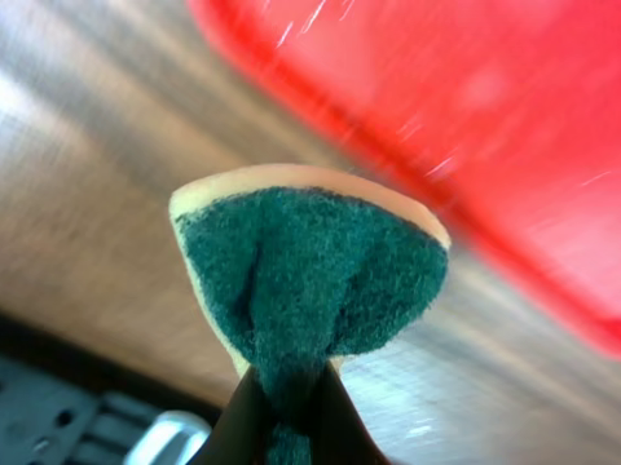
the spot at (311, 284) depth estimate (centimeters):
8
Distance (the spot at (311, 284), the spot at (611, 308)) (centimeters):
21
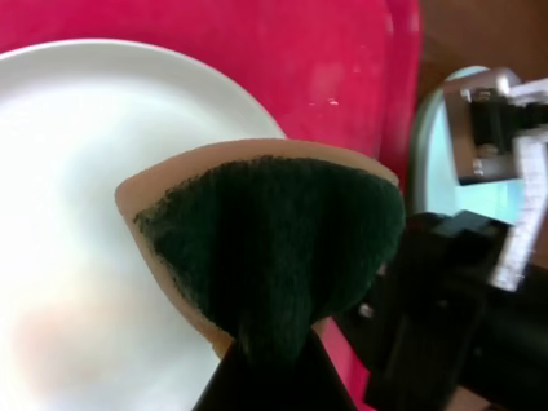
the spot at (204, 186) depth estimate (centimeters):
7
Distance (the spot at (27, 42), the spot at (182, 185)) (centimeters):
12
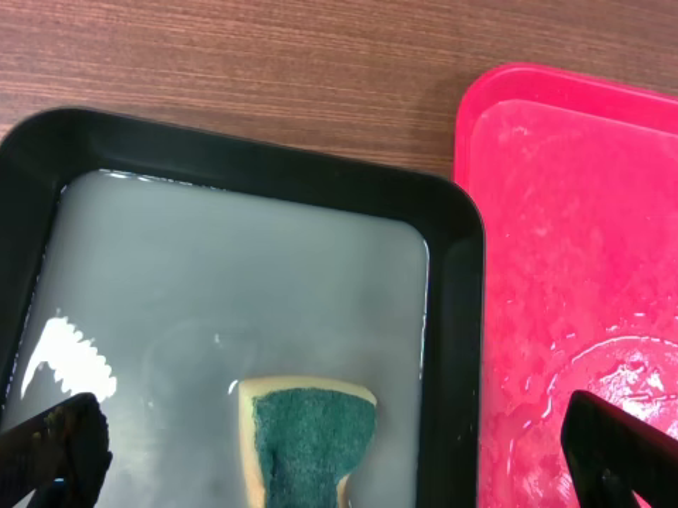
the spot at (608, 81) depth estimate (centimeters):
26
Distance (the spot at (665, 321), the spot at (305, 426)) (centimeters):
21
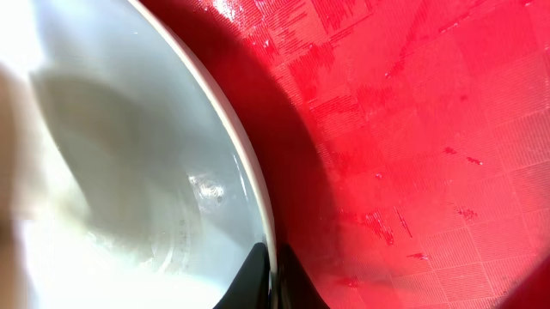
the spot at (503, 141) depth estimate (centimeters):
7
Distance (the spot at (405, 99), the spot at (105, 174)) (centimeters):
11
